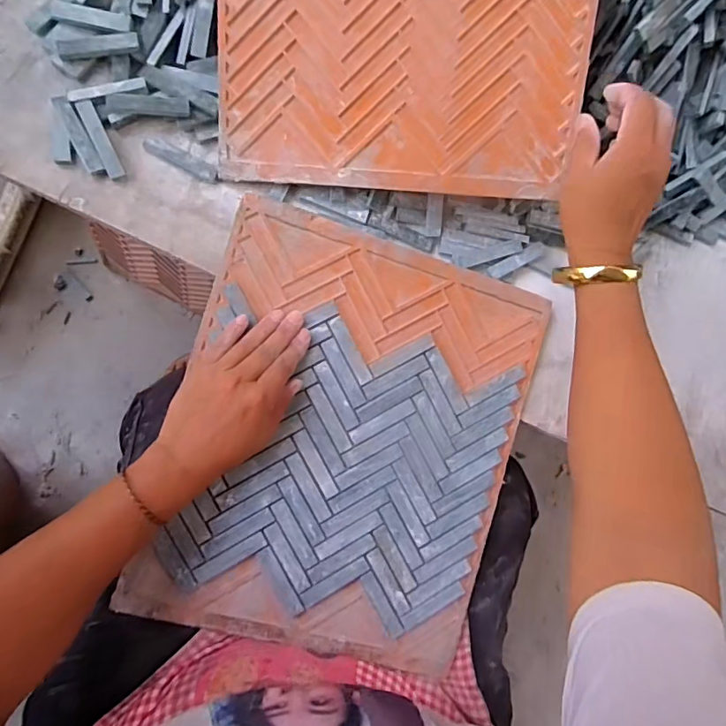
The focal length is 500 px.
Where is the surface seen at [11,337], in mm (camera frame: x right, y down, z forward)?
(-529, -38, 751)

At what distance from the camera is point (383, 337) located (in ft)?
1.444

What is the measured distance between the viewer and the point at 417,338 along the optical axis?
17.46 inches

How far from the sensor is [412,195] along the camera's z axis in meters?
0.450

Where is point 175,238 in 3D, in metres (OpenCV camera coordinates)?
(-0.158, -0.105, 0.420)

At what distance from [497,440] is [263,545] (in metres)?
0.222

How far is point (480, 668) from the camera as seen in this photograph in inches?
17.86

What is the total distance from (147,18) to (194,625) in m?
0.499

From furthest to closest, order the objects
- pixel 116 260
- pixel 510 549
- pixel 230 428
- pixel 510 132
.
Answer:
1. pixel 116 260
2. pixel 510 549
3. pixel 510 132
4. pixel 230 428

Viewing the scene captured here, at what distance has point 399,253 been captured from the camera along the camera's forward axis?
1.447 ft

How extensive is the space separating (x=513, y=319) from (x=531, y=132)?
0.157 metres

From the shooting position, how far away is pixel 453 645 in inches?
17.45

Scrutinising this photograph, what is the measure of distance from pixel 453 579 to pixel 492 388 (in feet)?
0.569

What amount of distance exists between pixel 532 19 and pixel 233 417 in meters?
0.381

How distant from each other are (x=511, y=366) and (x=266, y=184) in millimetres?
272

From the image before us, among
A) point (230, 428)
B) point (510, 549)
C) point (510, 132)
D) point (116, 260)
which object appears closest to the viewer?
point (230, 428)

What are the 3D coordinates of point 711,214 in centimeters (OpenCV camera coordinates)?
(34.8, -14.8, 49.8)

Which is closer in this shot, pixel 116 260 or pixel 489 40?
pixel 489 40

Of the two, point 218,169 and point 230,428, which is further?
point 218,169

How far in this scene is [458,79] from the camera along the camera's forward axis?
40.3 centimetres

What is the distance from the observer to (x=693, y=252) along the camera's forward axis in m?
0.509

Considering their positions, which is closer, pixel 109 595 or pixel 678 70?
pixel 109 595

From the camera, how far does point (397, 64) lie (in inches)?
15.85
